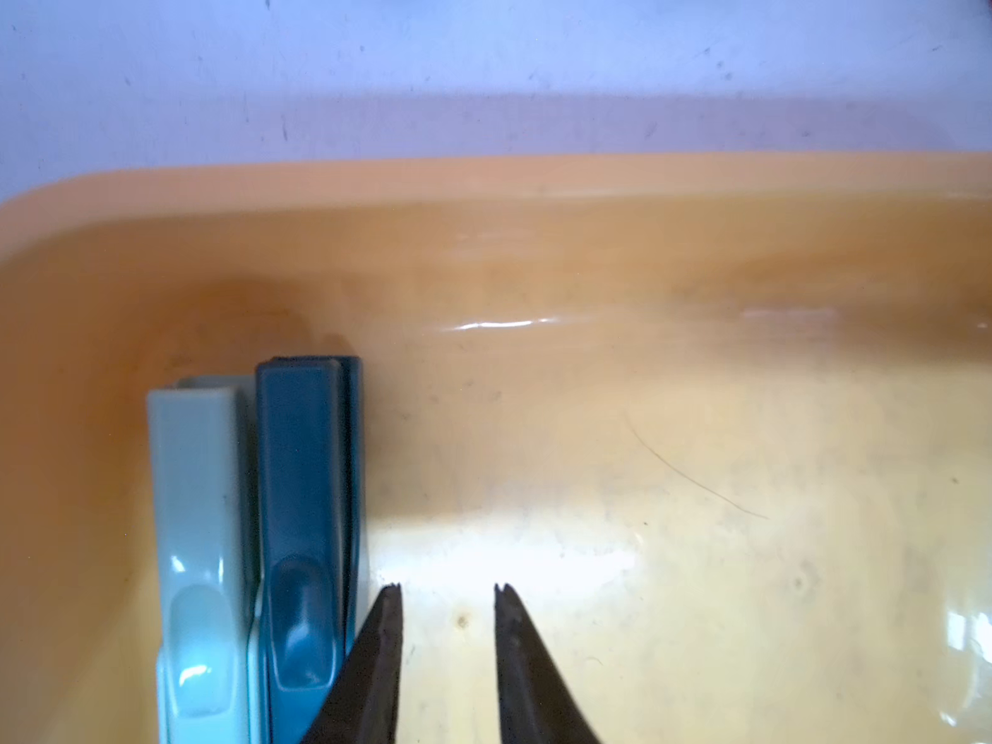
Pushing it away from the image centre, which direction does the teal pliers at [302, 492] go: right or left?
[A] right
[B] left
Answer: [B] left
If a conveyor moved the pale green pliers at [193, 511] sideways until it reached the gripper, would it carry the pale green pliers at [193, 511] right or left in the camera image?
[A] left
[B] right
Answer: [B] right
If a marble started at the pale green pliers at [193, 511] and rolled straight toward the left edge of the photo, would it cross the photo's centre line?
[A] no
[B] yes
Answer: [A] no
